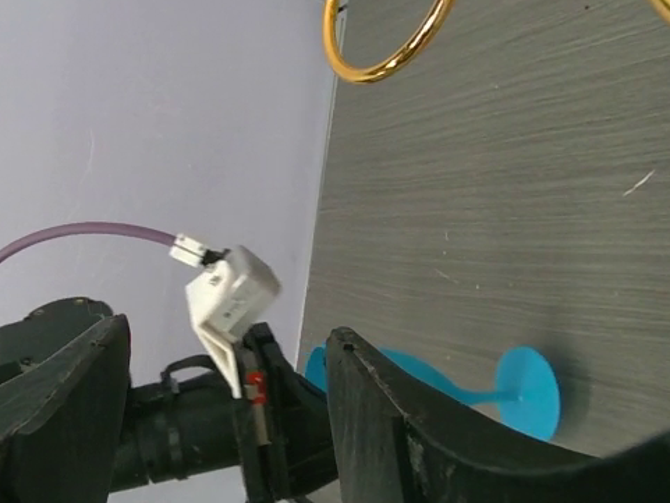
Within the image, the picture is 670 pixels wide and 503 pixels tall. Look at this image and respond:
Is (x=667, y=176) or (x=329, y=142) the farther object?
(x=329, y=142)

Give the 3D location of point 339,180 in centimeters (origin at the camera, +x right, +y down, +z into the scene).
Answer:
(0.2, -9.1, 79.0)

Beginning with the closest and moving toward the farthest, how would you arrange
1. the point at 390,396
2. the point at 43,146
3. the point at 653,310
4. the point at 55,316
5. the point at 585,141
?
1. the point at 390,396
2. the point at 55,316
3. the point at 653,310
4. the point at 585,141
5. the point at 43,146

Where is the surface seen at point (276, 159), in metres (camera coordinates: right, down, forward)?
(-0.088, -0.133, 0.878)

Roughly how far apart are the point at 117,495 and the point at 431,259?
0.509 m

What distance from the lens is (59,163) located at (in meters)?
0.709

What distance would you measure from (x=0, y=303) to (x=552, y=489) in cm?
75.5

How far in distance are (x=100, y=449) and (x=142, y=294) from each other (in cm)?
69.5

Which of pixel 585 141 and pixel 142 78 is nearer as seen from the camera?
pixel 585 141

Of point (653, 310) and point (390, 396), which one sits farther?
point (653, 310)

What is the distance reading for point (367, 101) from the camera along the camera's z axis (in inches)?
30.14

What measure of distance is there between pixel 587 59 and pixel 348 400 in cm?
48.6

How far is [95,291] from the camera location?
29.00 inches

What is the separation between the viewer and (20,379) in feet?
0.310

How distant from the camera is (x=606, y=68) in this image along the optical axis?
1.658 feet

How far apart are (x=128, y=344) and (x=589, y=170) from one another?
17.59 inches

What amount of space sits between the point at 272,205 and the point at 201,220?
0.369 ft

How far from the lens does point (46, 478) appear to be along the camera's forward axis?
7.7 centimetres

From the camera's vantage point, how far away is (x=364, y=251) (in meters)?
0.727

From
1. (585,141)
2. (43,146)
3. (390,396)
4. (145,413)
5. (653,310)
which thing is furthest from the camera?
(43,146)

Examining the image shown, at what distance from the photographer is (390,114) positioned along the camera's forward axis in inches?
28.42

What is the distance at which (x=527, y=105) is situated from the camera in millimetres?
563

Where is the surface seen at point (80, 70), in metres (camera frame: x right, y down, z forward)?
(-0.320, -0.229, 0.720)
